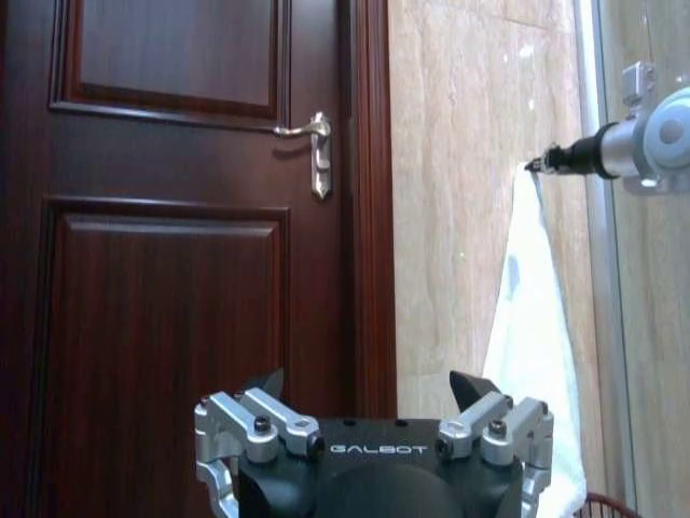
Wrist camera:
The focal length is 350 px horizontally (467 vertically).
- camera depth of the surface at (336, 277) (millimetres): 736
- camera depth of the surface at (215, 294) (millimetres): 673
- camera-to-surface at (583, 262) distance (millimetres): 796
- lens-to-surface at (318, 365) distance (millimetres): 712
